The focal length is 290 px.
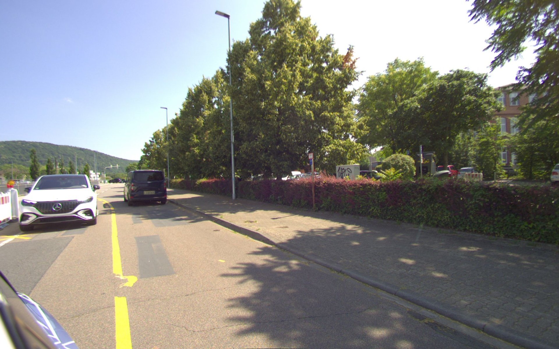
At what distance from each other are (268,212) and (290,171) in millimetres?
3415

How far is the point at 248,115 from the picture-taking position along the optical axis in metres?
13.7

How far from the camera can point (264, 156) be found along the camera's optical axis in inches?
529

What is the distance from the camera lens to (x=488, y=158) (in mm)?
30371

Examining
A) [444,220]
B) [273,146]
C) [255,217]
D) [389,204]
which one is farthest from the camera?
[273,146]

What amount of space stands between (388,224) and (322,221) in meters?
1.87

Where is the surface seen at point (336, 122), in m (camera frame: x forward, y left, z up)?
(14.65, -3.08, 2.53)

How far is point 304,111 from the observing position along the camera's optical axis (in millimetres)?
13151

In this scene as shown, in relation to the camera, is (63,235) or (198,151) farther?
(198,151)

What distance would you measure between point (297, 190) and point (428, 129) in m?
16.0

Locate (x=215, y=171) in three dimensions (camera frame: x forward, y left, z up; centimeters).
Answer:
(2515, 518, 17)

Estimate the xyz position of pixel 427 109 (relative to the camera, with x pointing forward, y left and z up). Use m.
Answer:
(20.49, -10.76, 4.39)

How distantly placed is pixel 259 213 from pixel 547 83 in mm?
9401

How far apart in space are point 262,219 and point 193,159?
55.7 feet

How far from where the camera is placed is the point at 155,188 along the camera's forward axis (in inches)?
599

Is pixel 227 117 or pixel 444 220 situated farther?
pixel 227 117

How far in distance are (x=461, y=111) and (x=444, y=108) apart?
1.40 meters

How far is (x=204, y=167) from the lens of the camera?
25631 millimetres

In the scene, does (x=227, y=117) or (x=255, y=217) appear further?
(x=227, y=117)

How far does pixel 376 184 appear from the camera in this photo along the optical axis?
817cm

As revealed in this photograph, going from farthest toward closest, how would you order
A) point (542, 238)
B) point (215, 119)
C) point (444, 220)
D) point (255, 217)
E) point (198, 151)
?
1. point (198, 151)
2. point (215, 119)
3. point (255, 217)
4. point (444, 220)
5. point (542, 238)

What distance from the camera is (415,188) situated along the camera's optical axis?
7.09 m

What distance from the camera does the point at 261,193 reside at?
13.9m
